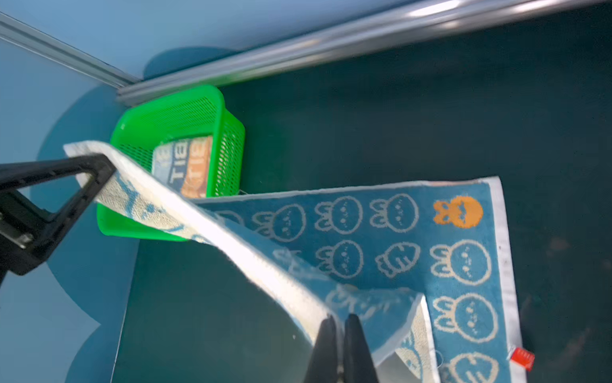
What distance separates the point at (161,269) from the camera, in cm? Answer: 65.4 cm
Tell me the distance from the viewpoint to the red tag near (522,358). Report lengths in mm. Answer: 269 mm
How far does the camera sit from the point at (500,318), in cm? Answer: 28.4 cm
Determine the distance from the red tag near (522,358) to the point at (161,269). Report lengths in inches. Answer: 26.7 in
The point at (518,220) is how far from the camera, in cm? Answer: 29.0 cm
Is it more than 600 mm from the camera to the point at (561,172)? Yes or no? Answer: no
